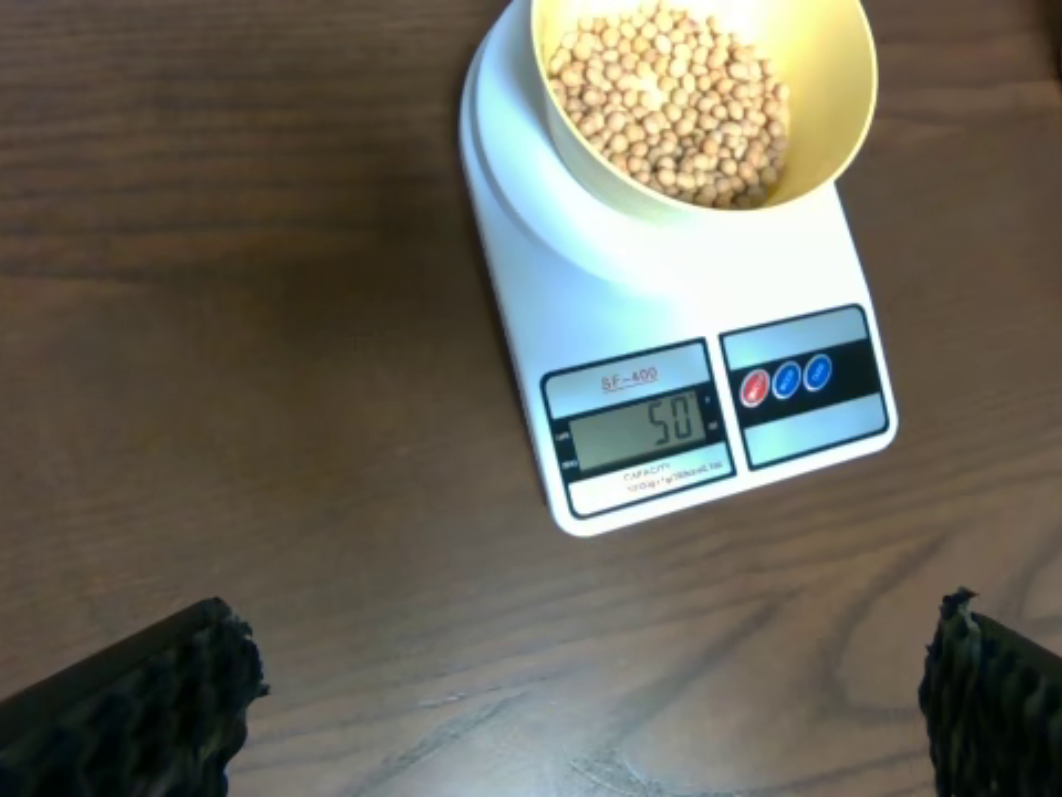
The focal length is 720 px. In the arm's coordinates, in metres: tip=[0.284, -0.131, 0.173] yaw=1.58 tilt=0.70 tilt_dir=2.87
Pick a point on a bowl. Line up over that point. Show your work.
Bowl: pixel (830, 136)
Going straight down, the gripper lands at: (480, 590)
Gap right in the image ≈ 0.109 m
Gap up in the image ≈ 0.160 m
Image right, in the arm's axes = (cos(yaw), sin(yaw)) = (cos(1.58), sin(1.58)) = (-0.009, 1.000)
Image up, in the arm's axes = (-sin(yaw), cos(yaw)) = (-1.000, -0.009)
Move = gap right × image right + gap up × image up = 0.109 × (-0.009, 1.000) + 0.160 × (-1.000, -0.009) = (-0.161, 0.108) m
Target = tip + move = (0.284, -0.131) + (-0.161, 0.108) = (0.123, -0.023) m
Length of the move = √((-0.161)² + 0.108²) = 0.194 m
Lined up before moving (within 0.02 m)? 0.194 ≥ 0.02, so no
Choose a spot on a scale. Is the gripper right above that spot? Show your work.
Scale: pixel (525, 311)
Going straight down, the gripper lands at: (480, 590)
Gap right in the image ≈ 0.010 m
Gap up in the image ≈ 0.101 m
Image right, in the arm's axes = (cos(yaw), sin(yaw)) = (cos(1.58), sin(1.58)) = (-0.009, 1.000)
Image up, in the arm's axes = (-sin(yaw), cos(yaw)) = (-1.000, -0.009)
Move = gap right × image right + gap up × image up = 0.010 × (-0.009, 1.000) + 0.101 × (-1.000, -0.009) = (-0.101, 0.009) m
Target = tip + move = (0.284, -0.131) + (-0.101, 0.009) = (0.183, -0.122) m
Length of the move = √((-0.101)² + 0.009²) = 0.101 m
Lined up (within 0.02 m)? 0.101 ≥ 0.02, so no
